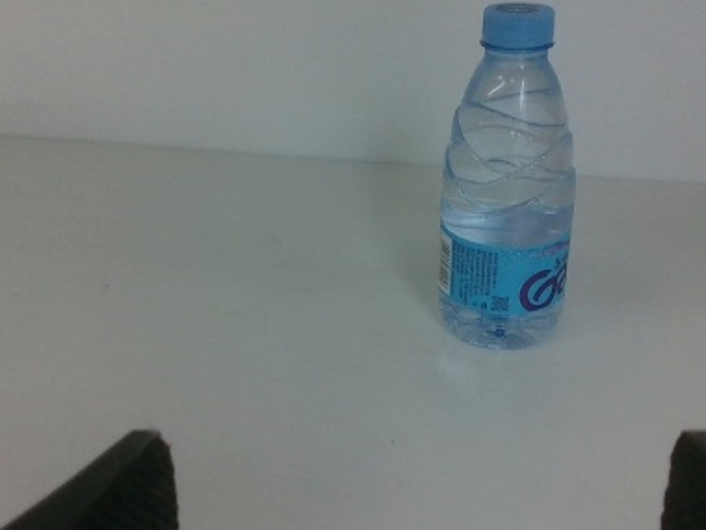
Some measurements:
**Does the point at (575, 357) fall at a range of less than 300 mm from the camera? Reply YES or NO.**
NO

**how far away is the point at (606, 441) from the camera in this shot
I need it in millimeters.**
368 mm, roughly.

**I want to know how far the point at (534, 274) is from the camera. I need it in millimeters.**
About 402 mm from the camera.

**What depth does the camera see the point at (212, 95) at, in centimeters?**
About 65.7 cm.

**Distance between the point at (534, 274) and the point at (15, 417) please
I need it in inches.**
Around 9.9 in, point to point.

